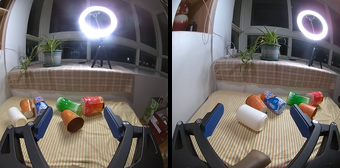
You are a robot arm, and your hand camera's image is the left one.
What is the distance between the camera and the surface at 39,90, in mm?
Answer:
469 mm
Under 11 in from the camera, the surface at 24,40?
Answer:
no
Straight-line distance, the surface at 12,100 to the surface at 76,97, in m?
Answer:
0.491 m
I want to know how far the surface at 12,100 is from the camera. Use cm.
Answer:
40.0 cm
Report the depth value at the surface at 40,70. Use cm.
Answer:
42.4 cm
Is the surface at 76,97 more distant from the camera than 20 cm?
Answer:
yes
